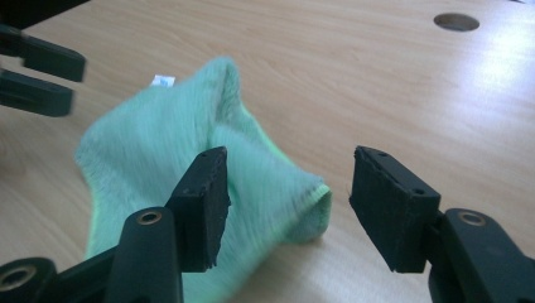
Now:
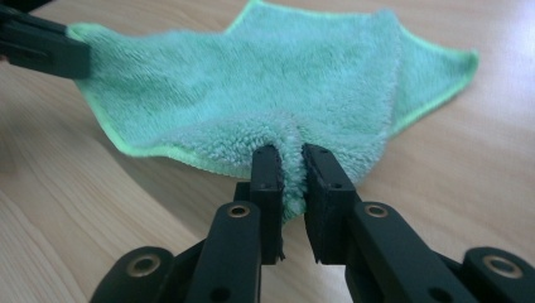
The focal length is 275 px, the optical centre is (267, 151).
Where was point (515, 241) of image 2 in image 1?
hidden
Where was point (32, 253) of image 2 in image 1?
[46, 239]
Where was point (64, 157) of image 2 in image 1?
[71, 158]
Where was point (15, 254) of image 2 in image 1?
[31, 240]
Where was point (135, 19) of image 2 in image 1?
[132, 39]
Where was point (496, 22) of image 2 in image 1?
[434, 56]
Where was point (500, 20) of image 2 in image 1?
[437, 55]
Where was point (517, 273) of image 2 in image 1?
on the gripper
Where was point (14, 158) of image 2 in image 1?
[22, 160]
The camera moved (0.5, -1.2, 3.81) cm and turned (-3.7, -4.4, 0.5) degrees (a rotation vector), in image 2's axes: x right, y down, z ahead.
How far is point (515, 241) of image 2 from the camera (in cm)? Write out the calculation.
Same point in image 1: hidden, so can't triangulate
Depth ≈ 13.2 cm
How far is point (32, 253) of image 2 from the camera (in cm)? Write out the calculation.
Same point in image 1: (46, 239)
Lens distortion: small
Corrected for the turn = (46, 239) rotated by (3.7, 4.4, -0.5) degrees = (83, 217)
Parallax in x = 83 - 32 = 51 px
Pixels from centre = 83 - 267 = -184 px
Depth = (focal length * move right - pixels from centre * move ahead) / parallax = (275 * 0.5 - (-184) * 3.81) / 51 = (137.5 - (-701.04)) / 51 = 838.54 / 51 = 16.4 cm
